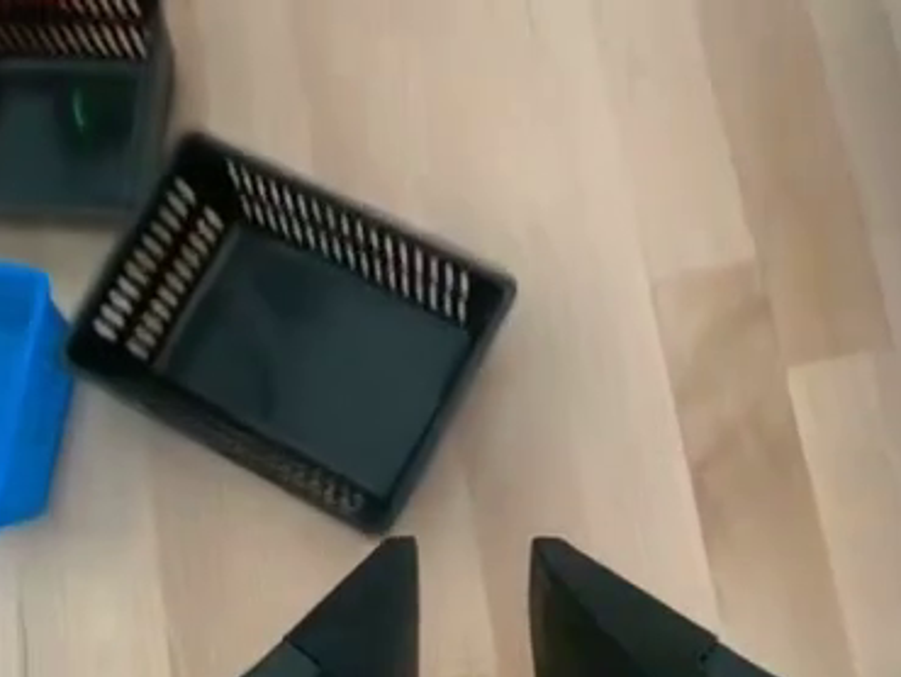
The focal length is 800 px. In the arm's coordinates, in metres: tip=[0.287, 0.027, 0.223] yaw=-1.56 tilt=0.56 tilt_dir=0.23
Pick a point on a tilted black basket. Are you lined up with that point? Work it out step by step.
Tilted black basket: pixel (290, 329)
Going straight down, the gripper lands at: (500, 586)
Offset right in the picture ≈ -0.092 m
Offset up in the picture ≈ 0.115 m
Picture right, in the arm's axes = (cos(yaw), sin(yaw)) = (cos(-1.56), sin(-1.56)) = (0.011, -1.000)
Picture up, in the arm's axes = (-sin(yaw), cos(yaw)) = (1.000, 0.011)
Move = offset right × picture right + offset up × picture up = -0.092 × (0.011, -1.000) + 0.115 × (1.000, 0.011) = (0.114, 0.093) m
New position = tip + move = (0.287, 0.027) + (0.114, 0.093) = (0.401, 0.120) m
Distance to move = √(0.114² + 0.093²) = 0.147 m
Lined up (within 0.02 m)? 0.147 ≥ 0.02, so no
